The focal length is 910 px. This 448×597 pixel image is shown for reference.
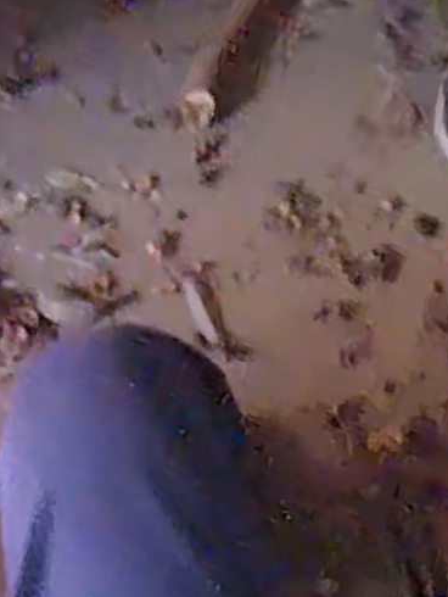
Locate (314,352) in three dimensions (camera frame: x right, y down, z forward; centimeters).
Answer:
(9.1, 5.5, 92.1)

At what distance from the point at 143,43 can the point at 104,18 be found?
0.154 ft

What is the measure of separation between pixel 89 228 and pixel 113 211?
0.104 ft

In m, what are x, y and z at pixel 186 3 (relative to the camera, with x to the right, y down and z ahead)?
(-0.039, -0.306, 0.964)

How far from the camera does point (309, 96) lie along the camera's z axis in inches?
38.82

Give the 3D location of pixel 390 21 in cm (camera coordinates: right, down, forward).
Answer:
(17.3, -28.9, 98.1)

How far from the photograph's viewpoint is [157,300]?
0.91m

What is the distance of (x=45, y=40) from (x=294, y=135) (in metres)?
0.27

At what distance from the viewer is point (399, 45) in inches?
38.66

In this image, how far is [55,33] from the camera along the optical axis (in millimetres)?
929

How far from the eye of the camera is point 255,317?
92.2 centimetres

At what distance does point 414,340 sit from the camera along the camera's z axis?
36.61 inches

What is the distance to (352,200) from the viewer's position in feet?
3.17

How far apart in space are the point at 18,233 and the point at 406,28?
45.7 centimetres

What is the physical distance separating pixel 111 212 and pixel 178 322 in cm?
13.8

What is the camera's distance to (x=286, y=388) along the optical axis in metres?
0.91

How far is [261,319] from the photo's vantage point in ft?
3.03

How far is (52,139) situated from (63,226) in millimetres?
92
